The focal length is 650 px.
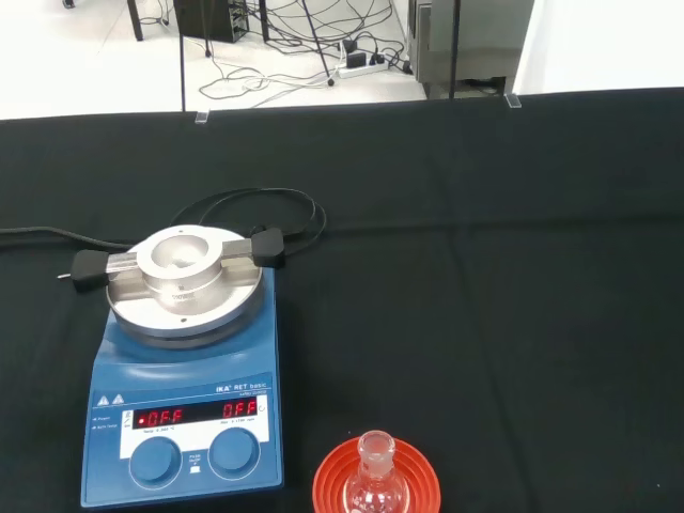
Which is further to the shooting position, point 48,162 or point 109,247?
point 48,162

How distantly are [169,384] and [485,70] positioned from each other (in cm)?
202.0

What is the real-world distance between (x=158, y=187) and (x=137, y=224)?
0.273ft

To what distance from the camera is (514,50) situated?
2.253 metres

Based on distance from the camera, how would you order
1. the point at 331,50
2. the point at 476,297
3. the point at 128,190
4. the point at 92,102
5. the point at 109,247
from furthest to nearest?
the point at 331,50
the point at 92,102
the point at 128,190
the point at 109,247
the point at 476,297

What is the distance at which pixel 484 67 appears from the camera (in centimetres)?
230.7

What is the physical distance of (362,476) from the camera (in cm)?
47.1

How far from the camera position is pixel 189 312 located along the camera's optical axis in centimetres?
57.6

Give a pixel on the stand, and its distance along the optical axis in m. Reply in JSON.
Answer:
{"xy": [419, 479], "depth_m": 0.500}

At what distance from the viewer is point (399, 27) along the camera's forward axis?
3.124 m

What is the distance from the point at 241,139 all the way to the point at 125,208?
0.703 feet

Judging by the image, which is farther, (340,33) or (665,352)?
(340,33)

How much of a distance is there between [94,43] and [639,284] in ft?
9.679

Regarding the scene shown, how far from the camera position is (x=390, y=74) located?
2.766m

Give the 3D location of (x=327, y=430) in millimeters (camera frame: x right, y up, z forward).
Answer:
(-16, -154, 583)

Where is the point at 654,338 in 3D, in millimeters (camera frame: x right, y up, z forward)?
(308, -81, 657)

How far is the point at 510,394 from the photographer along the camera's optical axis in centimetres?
60.8

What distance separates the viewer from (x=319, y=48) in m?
2.868
